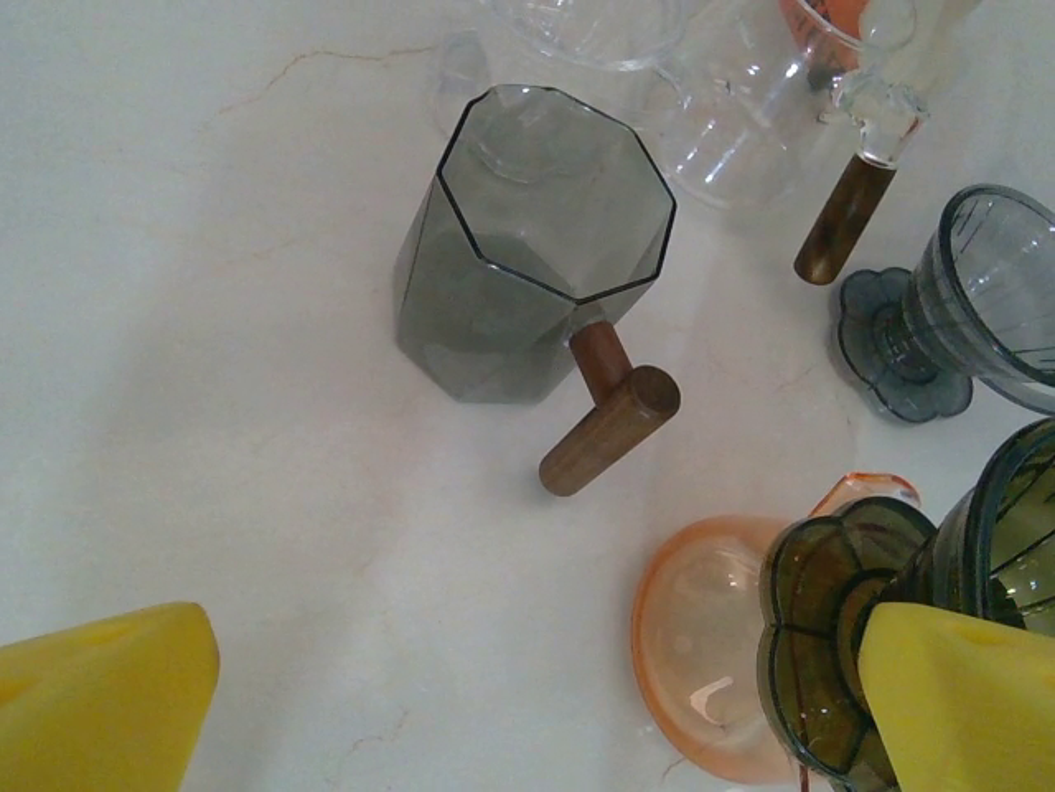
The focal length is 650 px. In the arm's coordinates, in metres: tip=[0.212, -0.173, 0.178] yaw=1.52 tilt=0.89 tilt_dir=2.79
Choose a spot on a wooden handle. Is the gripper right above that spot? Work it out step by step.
Wooden handle: at (851, 205)
Where the gripper would land: (389, 649)
Error right in the picture ≈ 0.187 m
Error up in the picture ≈ 0.188 m
Picture right, in the arm's axes = (cos(yaw), sin(yaw)) = (cos(1.52), sin(1.52)) = (0.051, 0.999)
Picture up, in the arm's axes = (-sin(yaw), cos(yaw)) = (-0.999, 0.051)
Move = error right * picture right + error up * picture up = 0.187 * (0.051, 0.999) + 0.188 * (-0.999, 0.051) = (-0.178, 0.196) m
Target = tip + move = (0.212, -0.173) + (-0.178, 0.196) = (0.034, 0.023) m
Distance to move = sqrt((-0.178)^2 + 0.196^2) = 0.265 m
Lined up (within 0.02 m)? 0.265 >= 0.02, so no
